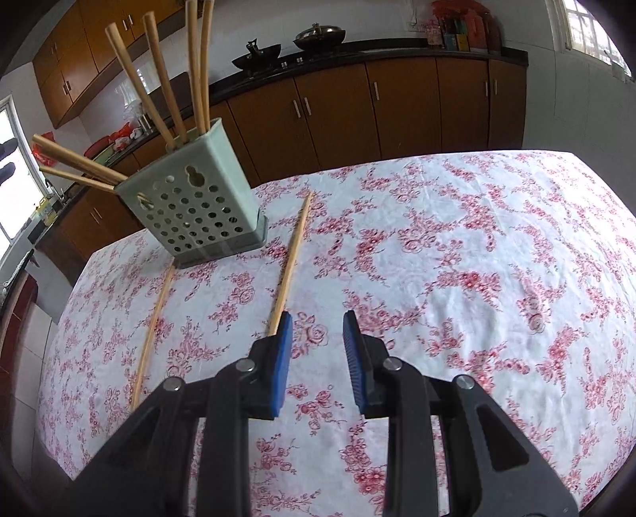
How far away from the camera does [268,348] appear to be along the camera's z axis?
9.2 cm

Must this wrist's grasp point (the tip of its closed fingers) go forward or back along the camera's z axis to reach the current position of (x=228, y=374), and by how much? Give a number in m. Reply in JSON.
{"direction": "back", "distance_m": 0.057}

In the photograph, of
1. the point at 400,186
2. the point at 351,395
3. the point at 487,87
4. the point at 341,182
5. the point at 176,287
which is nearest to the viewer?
the point at 351,395

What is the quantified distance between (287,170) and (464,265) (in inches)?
53.87

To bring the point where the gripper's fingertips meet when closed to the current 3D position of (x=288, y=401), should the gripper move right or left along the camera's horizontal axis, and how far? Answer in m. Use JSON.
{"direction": "left", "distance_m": 0.022}

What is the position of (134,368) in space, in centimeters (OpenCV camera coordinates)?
(-20.6, 12.3, 19.8)

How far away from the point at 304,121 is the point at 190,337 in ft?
4.199

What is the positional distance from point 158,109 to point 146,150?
551 mm

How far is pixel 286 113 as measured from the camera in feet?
3.745

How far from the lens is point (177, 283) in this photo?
273mm

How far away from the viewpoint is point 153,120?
5.42 inches

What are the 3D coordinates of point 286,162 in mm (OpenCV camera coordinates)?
(-185, -579, 1368)

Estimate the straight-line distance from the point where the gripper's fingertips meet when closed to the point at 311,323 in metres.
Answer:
0.070

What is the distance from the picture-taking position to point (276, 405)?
6.7 centimetres

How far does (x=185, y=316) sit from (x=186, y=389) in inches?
7.53

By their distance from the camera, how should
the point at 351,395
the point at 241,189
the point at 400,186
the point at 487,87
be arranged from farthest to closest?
the point at 487,87, the point at 400,186, the point at 241,189, the point at 351,395

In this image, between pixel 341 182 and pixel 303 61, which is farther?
pixel 303 61

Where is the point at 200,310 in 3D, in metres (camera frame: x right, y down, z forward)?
(-0.123, 0.053, 0.234)

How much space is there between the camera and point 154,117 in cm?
13.5

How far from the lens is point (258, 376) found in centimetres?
7.7

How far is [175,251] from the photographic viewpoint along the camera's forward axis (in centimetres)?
27.0

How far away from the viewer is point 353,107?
112.7 centimetres

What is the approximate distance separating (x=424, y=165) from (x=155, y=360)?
426 mm

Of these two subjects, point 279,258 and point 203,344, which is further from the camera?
point 279,258

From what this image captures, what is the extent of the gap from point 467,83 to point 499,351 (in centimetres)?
155.2

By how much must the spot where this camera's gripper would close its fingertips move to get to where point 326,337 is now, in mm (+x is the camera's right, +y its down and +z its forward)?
(7, 25, 56)

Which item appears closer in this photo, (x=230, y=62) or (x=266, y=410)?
(x=266, y=410)
